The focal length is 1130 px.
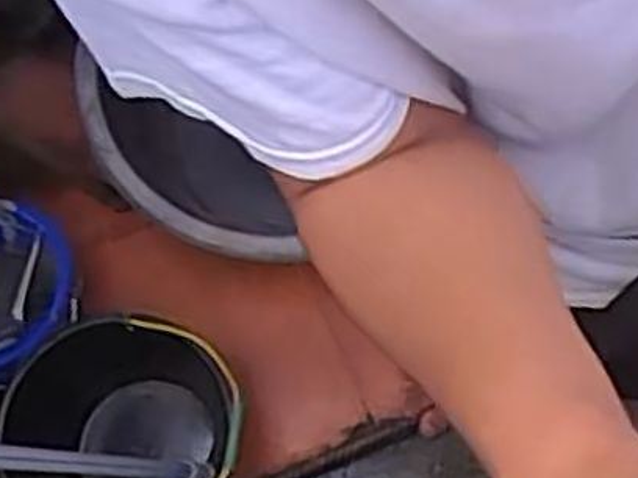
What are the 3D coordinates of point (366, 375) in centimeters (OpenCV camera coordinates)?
(6.8, 19.2, 158.1)

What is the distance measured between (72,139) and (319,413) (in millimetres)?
519

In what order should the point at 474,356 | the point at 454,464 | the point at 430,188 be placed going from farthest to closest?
1. the point at 454,464
2. the point at 430,188
3. the point at 474,356

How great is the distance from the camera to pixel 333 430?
1575 millimetres

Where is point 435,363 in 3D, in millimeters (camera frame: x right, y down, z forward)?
(36, 38, 346)

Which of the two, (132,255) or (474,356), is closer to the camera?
(474,356)

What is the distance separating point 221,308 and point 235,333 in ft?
0.151

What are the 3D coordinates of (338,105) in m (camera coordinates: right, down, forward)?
(0.007, -0.047, 0.395)

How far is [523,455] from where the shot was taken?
0.270 metres

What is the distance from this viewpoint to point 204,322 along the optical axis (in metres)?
1.646

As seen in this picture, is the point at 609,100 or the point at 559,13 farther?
the point at 609,100

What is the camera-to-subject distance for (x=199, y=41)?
36.0 cm

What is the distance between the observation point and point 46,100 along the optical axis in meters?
1.608

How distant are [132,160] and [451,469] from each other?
59.5cm

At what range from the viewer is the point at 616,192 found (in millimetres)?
511

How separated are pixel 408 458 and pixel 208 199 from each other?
44.6 centimetres

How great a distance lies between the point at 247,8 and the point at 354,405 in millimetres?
1270

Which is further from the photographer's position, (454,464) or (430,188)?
(454,464)

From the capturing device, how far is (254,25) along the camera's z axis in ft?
1.140

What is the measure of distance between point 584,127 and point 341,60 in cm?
13.7

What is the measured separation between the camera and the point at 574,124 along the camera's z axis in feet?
1.521

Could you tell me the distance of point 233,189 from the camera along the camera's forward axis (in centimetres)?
150.3

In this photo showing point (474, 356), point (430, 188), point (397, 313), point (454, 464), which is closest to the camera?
point (474, 356)
